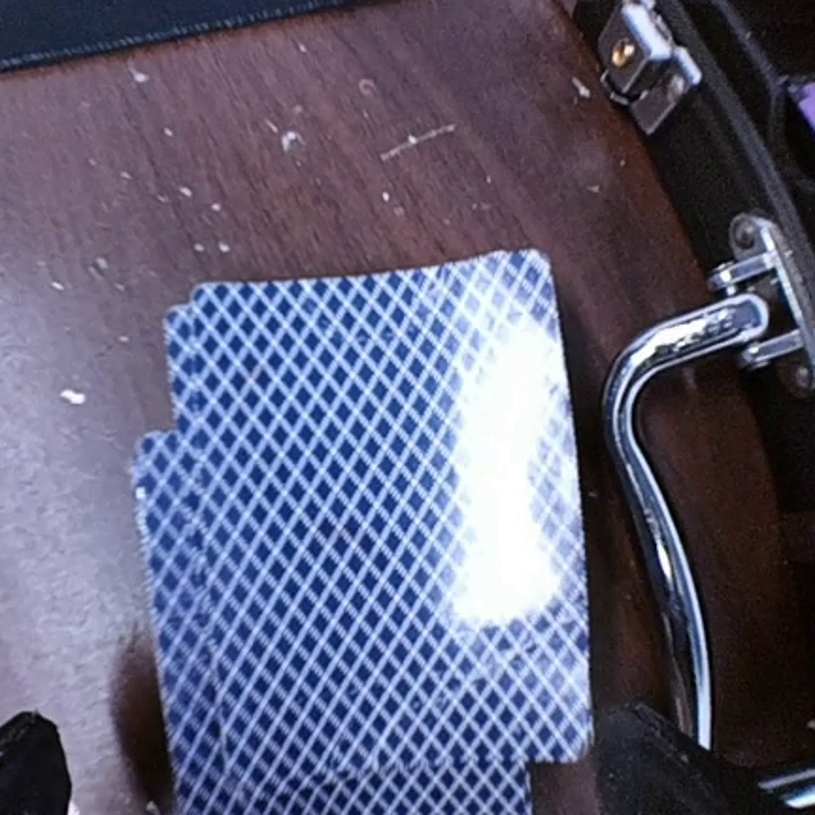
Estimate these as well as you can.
Q1. does the gripper's pointing line pass within 4.7 cm of the deck
A1. Yes

